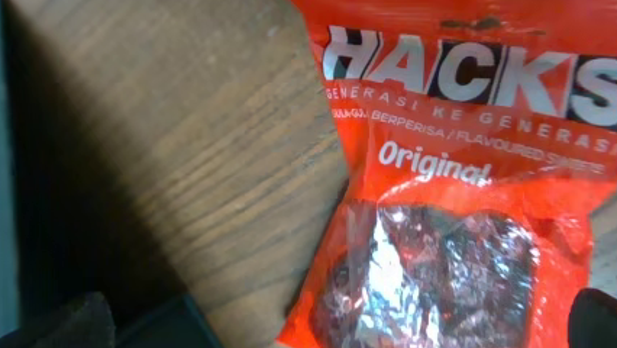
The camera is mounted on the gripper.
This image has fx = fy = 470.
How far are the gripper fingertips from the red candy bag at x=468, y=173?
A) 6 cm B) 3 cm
A)
